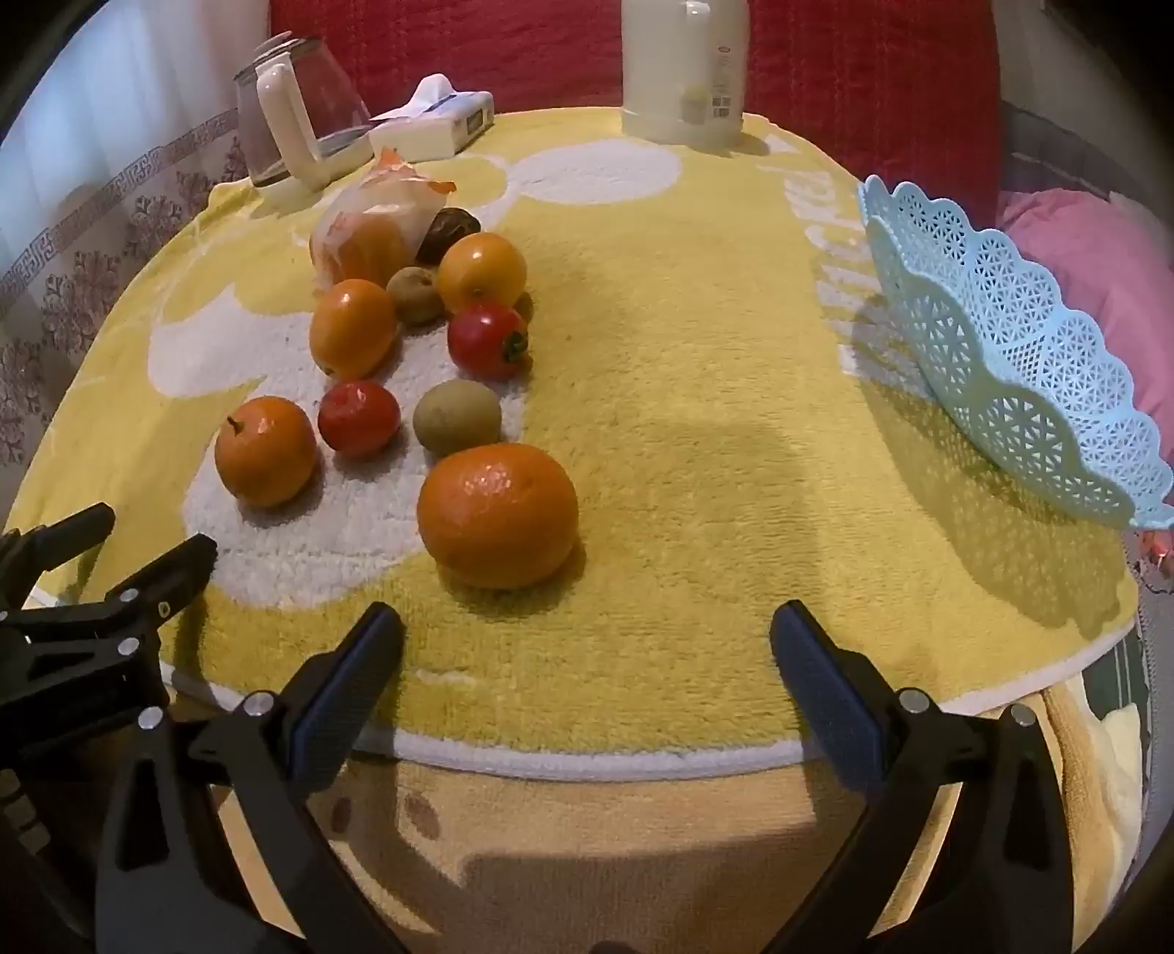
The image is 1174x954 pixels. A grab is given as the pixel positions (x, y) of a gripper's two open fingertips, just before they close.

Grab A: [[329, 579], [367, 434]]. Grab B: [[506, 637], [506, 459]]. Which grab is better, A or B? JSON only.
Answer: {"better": "B", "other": "misses"}

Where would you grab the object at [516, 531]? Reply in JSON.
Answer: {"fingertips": [[492, 435], [526, 669]]}

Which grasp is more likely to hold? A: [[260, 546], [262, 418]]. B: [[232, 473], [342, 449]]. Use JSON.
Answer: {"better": "A", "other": "finger_hits_object"}

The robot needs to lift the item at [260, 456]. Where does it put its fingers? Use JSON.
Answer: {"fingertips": [[236, 553], [371, 375]]}

